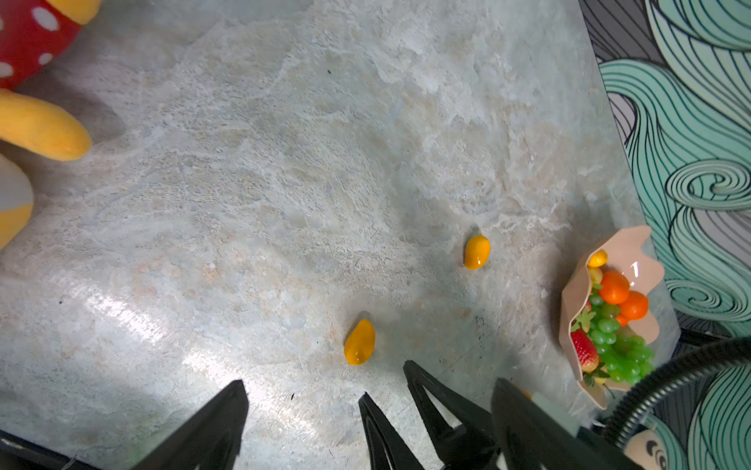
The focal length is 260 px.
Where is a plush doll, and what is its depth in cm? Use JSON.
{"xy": [66, 141], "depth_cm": 14.1}
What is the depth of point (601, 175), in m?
0.447
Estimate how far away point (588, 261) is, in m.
0.349
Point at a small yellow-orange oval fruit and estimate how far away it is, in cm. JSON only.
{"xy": [478, 245], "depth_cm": 30.4}
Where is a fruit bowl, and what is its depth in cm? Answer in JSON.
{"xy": [642, 270], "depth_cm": 43.0}
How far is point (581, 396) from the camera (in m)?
0.476
